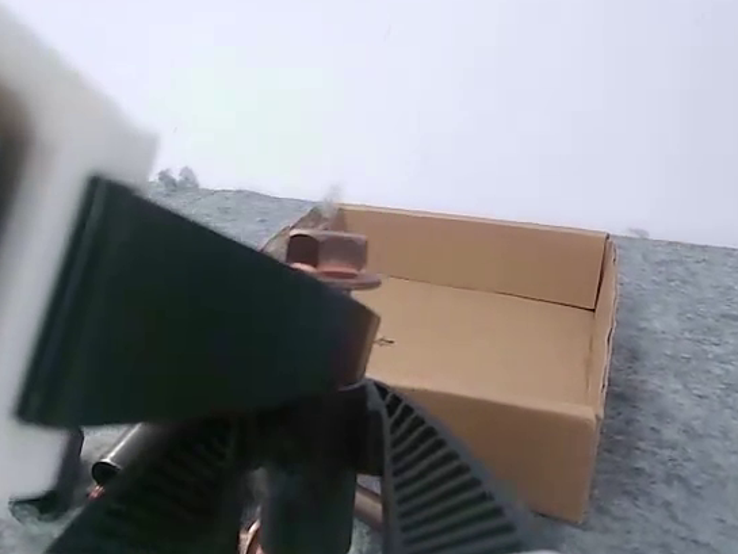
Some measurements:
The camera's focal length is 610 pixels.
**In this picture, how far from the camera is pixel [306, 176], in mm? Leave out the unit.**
596

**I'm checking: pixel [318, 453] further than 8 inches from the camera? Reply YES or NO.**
NO

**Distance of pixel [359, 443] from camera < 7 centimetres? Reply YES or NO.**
NO

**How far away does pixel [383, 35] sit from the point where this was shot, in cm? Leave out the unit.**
51.5

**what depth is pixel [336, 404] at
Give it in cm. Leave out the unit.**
11.9

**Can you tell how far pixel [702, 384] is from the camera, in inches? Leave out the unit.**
13.5

